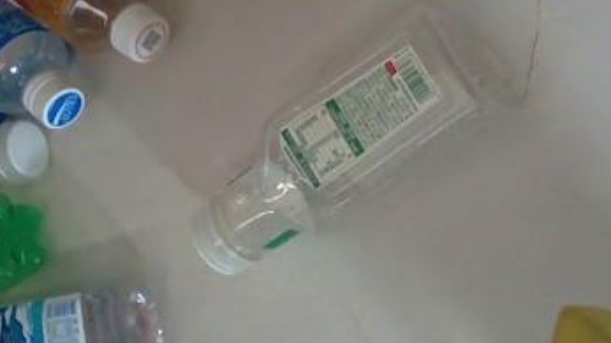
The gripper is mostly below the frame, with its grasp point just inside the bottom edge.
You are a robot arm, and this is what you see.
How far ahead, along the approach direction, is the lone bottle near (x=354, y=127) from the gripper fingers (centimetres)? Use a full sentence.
The lone bottle near (x=354, y=127) lies ahead of the gripper tips, along the gripper axis, by 18.1 cm.
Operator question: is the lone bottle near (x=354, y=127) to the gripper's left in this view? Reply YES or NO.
NO
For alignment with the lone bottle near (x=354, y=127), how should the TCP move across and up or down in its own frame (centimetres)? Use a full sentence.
To line the gripper up with the lone bottle near (x=354, y=127) in its own frame, it should move 3.6 cm right and 7.0 cm down.
